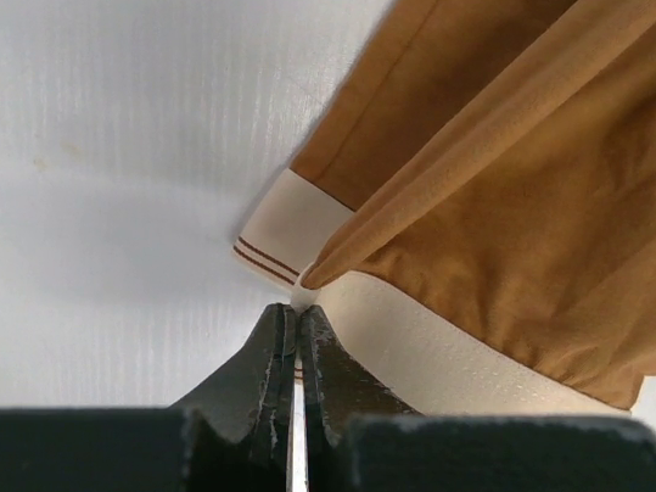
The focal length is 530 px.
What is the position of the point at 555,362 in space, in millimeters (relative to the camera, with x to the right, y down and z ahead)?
(84, 43, 199)

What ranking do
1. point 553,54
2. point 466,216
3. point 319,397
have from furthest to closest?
1. point 466,216
2. point 553,54
3. point 319,397

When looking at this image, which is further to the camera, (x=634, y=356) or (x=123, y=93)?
(x=634, y=356)

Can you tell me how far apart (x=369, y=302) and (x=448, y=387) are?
4.7cm

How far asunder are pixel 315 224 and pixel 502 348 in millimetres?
83

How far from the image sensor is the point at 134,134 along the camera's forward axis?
0.169 m

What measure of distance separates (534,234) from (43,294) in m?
0.170

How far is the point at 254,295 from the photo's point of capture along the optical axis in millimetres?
188

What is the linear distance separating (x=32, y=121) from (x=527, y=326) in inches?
7.15

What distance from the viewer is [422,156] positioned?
0.168m

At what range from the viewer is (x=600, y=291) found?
188 mm

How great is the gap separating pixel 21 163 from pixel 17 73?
28mm

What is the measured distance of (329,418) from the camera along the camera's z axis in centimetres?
7.2

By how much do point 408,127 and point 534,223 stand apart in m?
0.054

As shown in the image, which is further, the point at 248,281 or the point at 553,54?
the point at 248,281

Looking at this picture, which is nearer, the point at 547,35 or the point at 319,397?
the point at 319,397

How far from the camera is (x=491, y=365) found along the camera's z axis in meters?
0.200

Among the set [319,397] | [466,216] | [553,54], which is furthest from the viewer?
[466,216]

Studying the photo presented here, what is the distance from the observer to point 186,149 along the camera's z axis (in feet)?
0.563

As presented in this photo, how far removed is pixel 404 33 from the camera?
168 mm

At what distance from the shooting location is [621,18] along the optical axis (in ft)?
0.495

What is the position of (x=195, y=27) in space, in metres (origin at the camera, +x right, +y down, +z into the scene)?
(-0.041, -0.068, 0.163)

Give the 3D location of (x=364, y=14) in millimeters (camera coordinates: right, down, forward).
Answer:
(11, -73, 167)
